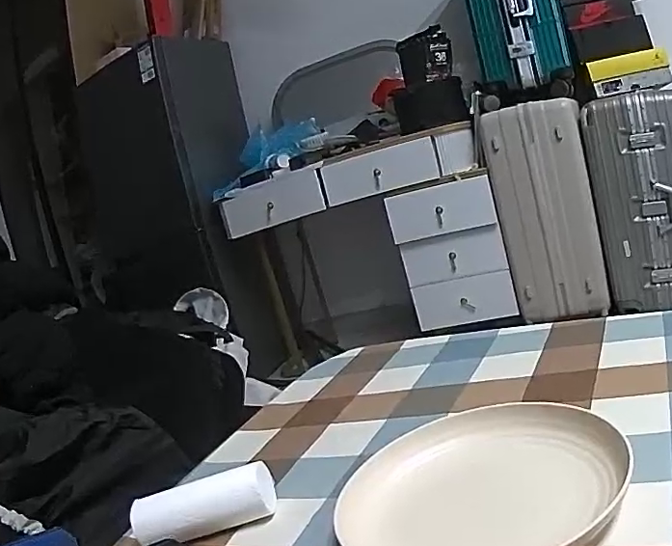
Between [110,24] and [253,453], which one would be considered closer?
[253,453]

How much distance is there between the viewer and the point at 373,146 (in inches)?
76.86

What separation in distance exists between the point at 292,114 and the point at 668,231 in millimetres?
1608

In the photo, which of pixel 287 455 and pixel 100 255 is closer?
pixel 287 455

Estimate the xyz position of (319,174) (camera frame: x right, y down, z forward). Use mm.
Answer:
(-67, -339, 2034)

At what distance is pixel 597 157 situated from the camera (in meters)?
1.660

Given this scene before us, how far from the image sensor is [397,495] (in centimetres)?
40.4

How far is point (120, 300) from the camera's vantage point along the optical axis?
256.0 cm

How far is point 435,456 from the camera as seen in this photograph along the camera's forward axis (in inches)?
17.19

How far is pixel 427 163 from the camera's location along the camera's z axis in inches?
74.65

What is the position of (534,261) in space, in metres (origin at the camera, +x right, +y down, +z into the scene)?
(0.624, -0.043, 1.809)

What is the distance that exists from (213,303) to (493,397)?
0.865m

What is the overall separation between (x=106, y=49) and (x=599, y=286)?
2395mm

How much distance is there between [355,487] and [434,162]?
160.2cm

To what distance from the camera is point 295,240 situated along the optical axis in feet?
8.163

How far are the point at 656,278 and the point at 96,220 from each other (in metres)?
2.247

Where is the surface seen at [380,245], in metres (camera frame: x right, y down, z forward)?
(0.178, -0.111, 2.419)

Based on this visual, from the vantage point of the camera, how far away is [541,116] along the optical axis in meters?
1.690

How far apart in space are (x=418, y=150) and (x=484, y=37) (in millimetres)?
430

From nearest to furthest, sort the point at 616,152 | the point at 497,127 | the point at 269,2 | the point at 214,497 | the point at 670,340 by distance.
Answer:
the point at 214,497
the point at 670,340
the point at 616,152
the point at 497,127
the point at 269,2

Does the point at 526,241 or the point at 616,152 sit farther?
the point at 526,241

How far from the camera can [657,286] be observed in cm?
163.3

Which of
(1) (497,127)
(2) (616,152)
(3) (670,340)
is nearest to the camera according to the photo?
(3) (670,340)
